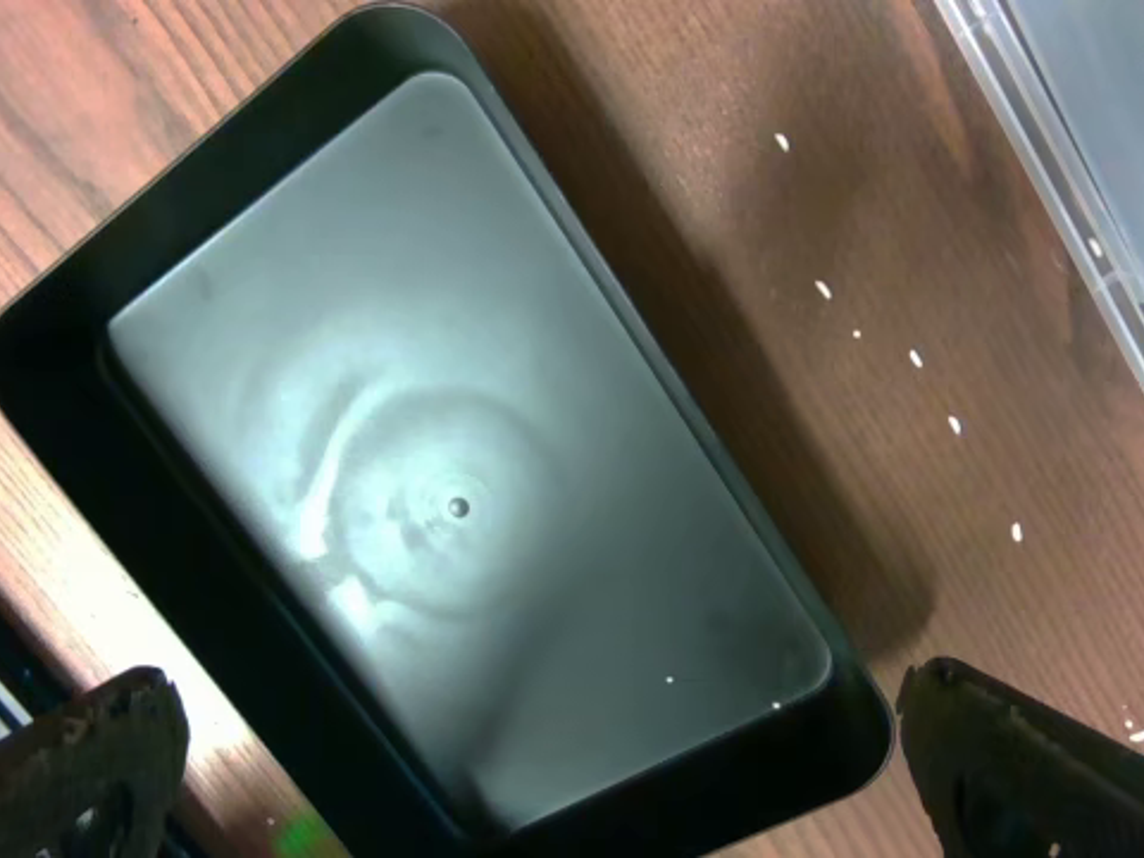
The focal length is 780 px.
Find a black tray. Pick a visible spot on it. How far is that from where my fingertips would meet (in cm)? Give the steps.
Where the fingertips would meet: at (527, 704), depth ≈ 9.5 cm
Black tray: at (342, 394), depth ≈ 27.0 cm
Forward = object depth - fingertip depth = 27.0 - 9.5 = 17.5 cm
Right of the fingertips ≈ -6.6 cm
Down from the fingertips ≈ -4.6 cm
Distance = sqrt(forward^2 + right^2 + down^2) = sqrt(17.5^2 + (-6.6)^2 + (-4.6)^2) = 19.3 cm
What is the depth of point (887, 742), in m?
0.23
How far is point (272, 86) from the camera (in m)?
0.21
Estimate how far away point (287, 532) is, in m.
0.29
